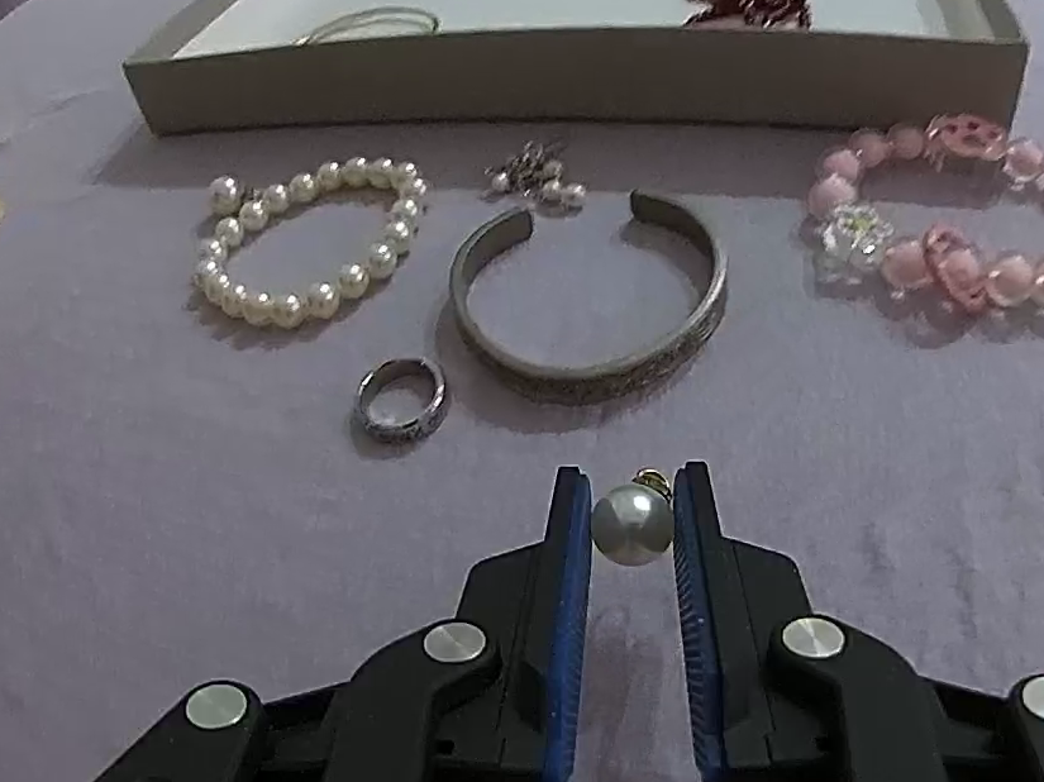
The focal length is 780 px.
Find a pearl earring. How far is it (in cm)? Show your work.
Position in the image: (632, 524)
Edges: (629, 479), (634, 565)
Apparent size = sqrt((634 - 629)**2 + (565 - 479)**2) = 86 px
Physical size ~ 1.4 cm
Distance = focal length * physical size / apparent size = 780 * 1.4 / 86 = 12.7 cm
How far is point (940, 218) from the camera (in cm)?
20.2
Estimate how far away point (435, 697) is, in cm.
6.5
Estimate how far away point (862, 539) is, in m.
0.140
